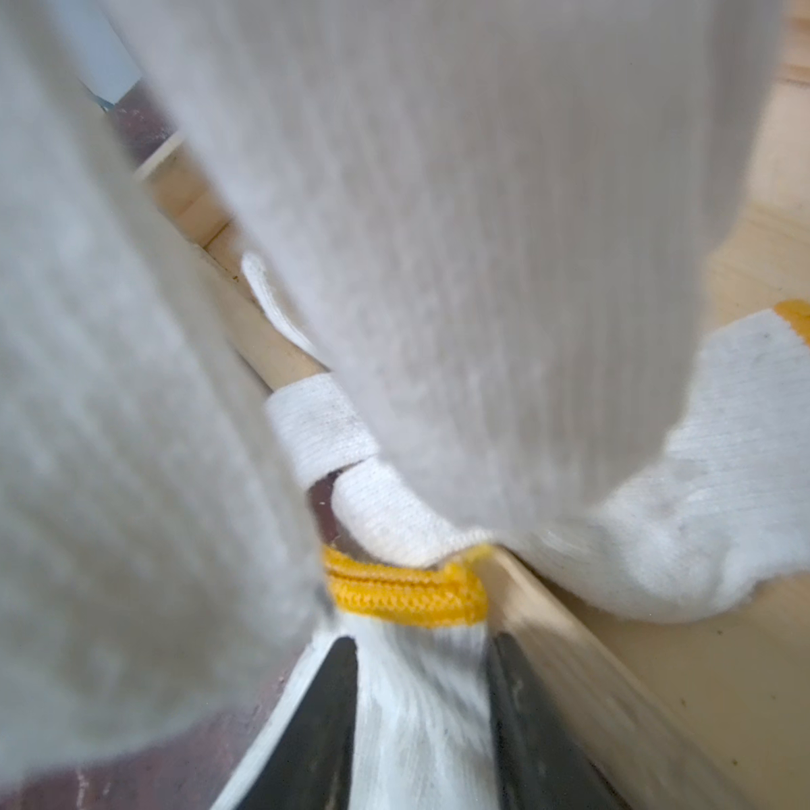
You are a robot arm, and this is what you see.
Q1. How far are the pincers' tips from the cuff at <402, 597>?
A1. about 1.3 centimeters

